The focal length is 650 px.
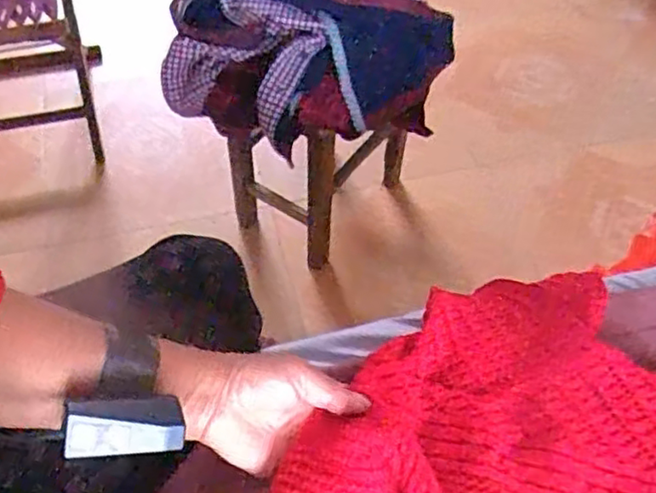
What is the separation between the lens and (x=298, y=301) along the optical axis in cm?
145.1

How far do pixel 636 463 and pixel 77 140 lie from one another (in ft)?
4.53

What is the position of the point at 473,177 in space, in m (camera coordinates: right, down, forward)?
(0.336, -0.164, 1.573)

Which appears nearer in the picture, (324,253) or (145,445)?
(145,445)

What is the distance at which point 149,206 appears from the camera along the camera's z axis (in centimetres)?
146.9

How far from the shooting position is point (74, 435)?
1.208 ft

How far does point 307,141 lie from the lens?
1.11m

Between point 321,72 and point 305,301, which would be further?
point 305,301

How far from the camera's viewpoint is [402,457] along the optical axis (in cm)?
45.4

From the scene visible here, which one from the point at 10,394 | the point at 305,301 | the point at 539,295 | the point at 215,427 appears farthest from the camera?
the point at 305,301

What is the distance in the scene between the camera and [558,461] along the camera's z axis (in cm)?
53.9

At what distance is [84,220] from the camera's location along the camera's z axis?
57.99 inches

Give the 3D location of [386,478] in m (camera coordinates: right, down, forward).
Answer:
(0.038, 0.156, 0.456)

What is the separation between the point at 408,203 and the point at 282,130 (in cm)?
56.9

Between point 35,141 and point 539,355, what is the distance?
137.6 cm

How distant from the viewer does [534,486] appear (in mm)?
528

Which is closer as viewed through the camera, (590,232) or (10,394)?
(10,394)

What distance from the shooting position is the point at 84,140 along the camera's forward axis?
1.53 m

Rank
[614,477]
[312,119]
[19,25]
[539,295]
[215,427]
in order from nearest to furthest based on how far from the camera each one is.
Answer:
[215,427]
[614,477]
[539,295]
[312,119]
[19,25]

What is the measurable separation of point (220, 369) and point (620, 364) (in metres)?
0.35

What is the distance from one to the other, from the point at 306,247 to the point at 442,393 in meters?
0.81

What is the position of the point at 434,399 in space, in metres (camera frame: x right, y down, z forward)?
(0.087, 0.127, 0.565)

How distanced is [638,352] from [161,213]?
1092 mm
